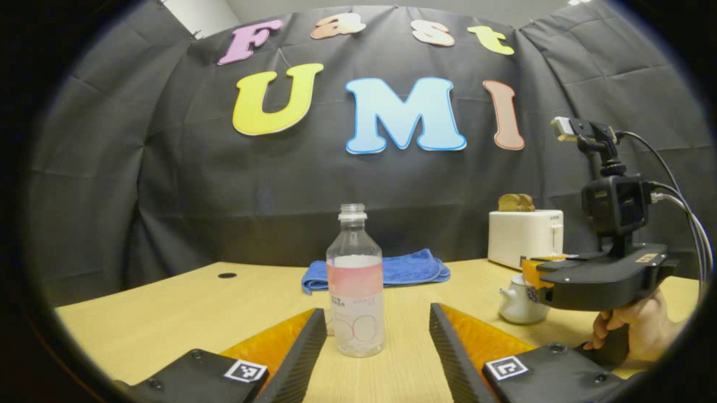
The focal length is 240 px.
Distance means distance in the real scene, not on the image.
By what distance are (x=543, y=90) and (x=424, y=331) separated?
3.858 ft

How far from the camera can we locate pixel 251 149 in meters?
0.726

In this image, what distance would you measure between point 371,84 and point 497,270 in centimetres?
77.2

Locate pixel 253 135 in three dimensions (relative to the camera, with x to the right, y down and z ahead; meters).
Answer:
(-0.369, -0.261, 0.730)

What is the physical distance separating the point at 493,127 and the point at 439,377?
32.38 inches

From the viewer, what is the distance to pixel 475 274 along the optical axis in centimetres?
53.1

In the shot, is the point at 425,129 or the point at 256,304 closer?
the point at 256,304

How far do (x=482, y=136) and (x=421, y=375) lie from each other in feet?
2.526

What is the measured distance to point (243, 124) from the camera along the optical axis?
0.736 m

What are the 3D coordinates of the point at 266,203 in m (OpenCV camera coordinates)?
(-0.299, 0.007, 0.712)

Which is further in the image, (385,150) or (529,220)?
(385,150)

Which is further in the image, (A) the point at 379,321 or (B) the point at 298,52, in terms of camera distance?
(B) the point at 298,52

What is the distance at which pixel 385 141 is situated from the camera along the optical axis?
0.689 metres

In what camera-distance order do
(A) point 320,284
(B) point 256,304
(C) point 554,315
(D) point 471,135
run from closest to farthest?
(C) point 554,315
(B) point 256,304
(A) point 320,284
(D) point 471,135

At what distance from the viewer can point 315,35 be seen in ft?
2.555

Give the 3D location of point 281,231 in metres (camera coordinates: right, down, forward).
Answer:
(-0.246, 0.107, 0.709)

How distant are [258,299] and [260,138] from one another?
1.902ft

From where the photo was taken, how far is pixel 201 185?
0.725 metres

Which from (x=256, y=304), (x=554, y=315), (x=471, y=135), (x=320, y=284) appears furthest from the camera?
(x=471, y=135)

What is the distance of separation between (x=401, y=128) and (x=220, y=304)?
2.392 ft

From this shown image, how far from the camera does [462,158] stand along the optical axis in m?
0.675

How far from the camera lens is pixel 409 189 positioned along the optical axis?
675mm

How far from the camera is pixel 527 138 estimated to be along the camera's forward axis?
677mm
